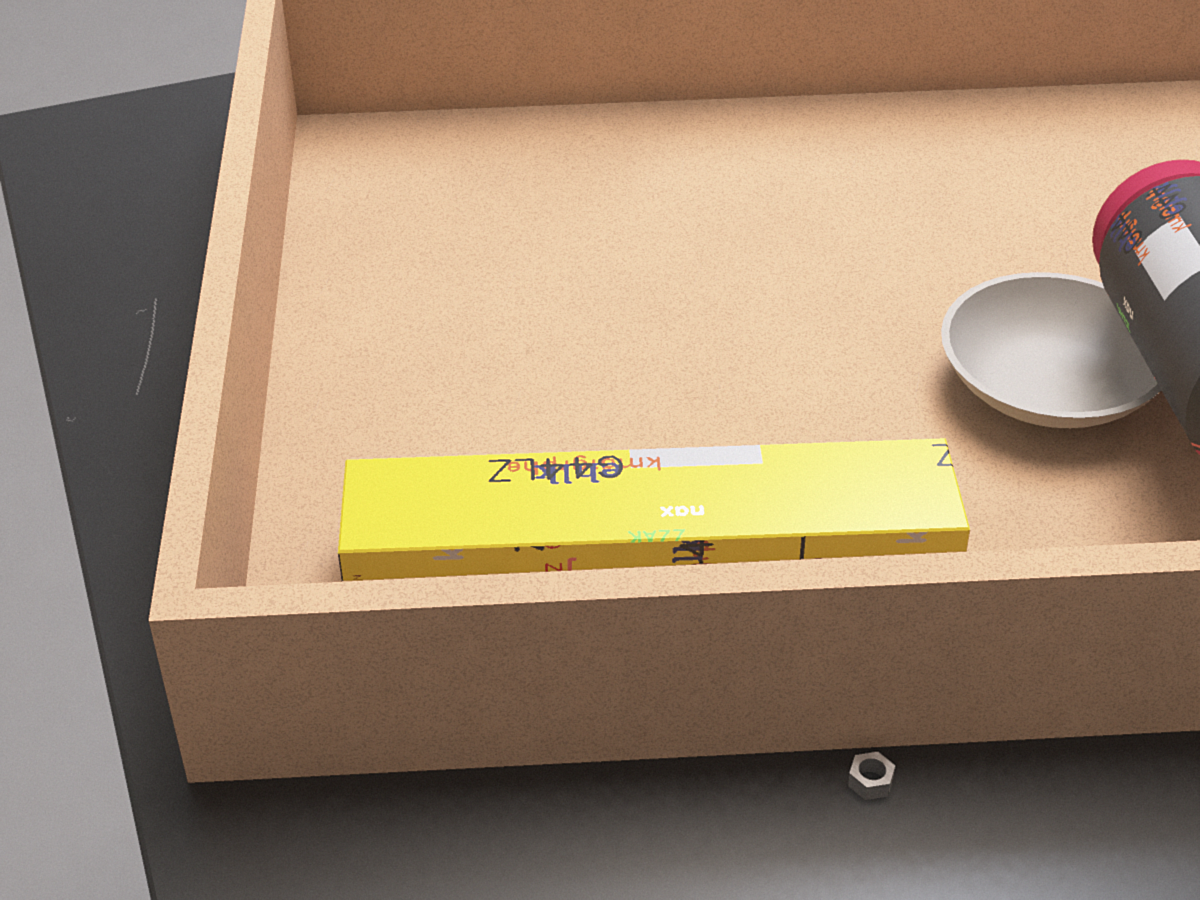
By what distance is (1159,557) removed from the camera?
1.881 ft

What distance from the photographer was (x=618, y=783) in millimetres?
606

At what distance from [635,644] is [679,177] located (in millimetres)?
331

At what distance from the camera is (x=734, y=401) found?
73.9 centimetres

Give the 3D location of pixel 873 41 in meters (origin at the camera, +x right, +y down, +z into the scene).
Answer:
(0.126, -0.189, 0.886)

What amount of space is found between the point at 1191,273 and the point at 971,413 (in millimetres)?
106

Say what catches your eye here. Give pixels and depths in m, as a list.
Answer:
- box [647,508]: 0.641 m
- bowl [1047,350]: 0.754 m

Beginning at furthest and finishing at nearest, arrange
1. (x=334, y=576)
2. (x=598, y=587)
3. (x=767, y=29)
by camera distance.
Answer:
(x=767, y=29)
(x=334, y=576)
(x=598, y=587)

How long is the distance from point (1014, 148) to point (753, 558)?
0.319m

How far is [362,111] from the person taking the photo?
895 millimetres

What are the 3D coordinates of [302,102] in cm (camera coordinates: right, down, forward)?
(-13.8, -16.1, 89.0)

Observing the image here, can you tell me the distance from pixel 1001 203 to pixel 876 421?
160 mm

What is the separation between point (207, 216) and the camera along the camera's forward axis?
839mm

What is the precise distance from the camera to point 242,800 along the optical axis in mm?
602

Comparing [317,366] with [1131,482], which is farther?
[317,366]

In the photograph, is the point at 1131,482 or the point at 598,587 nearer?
the point at 598,587

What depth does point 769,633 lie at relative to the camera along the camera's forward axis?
1.892 ft

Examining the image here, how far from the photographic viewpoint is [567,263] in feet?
2.644
